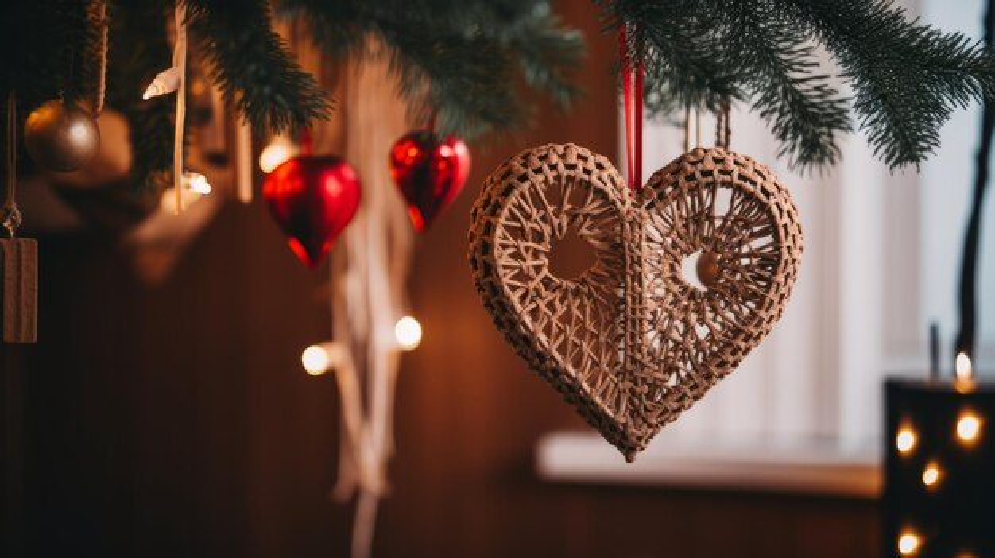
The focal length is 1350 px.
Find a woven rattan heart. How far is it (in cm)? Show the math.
Pixel: (633, 279)
Endpoints: (474, 275), (792, 279)
Size in the image = √((792 − 474)² + (279 − 275)²) = 318 px
Actual size ≈ 13.3 cm
Distance = focal length × actual size / size in the image = 1350 × 13.3 / 318 = 56.5 cm
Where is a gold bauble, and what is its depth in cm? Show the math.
Pixel: (61, 135)
Endpoints: (24, 124), (99, 150)
Size in the image = √((99 − 24)² + (150 − 124)²) = 79 px
Actual size ≈ 3.5 cm
Distance = focal length × actual size / size in the image = 1350 × 3.5 / 79 = 59.8 cm
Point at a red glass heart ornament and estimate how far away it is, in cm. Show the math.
Pixel: (312, 202)
Endpoints: (307, 266), (317, 158)
Size in the image = √((317 − 307)² + (266 − 158)²) = 108 px
Actual size ≈ 5.5 cm
Distance = focal length × actual size / size in the image = 1350 × 5.5 / 108 = 68.8 cm
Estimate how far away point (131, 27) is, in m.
0.732
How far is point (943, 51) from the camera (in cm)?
57.4
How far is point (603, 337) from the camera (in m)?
0.565
